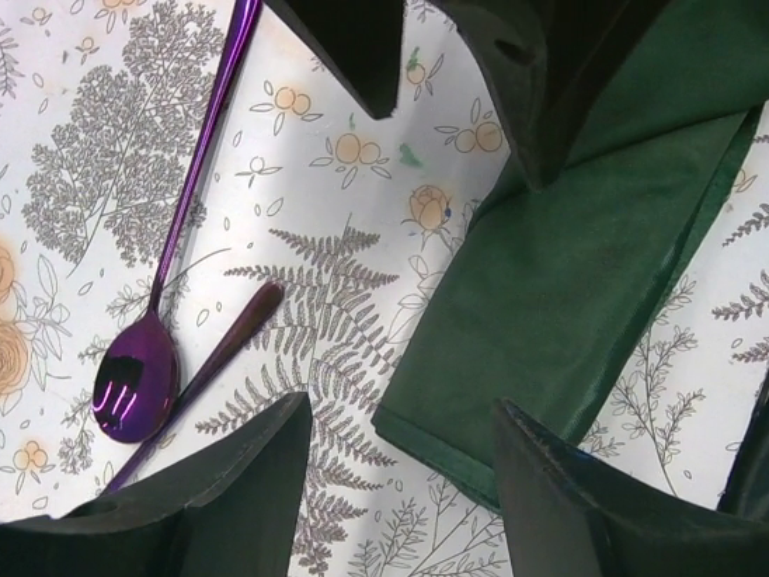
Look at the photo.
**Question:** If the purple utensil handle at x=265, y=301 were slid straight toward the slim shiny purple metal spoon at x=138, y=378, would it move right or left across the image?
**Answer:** left

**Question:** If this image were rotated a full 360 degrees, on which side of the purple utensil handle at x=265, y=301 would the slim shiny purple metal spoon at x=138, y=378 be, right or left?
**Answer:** left

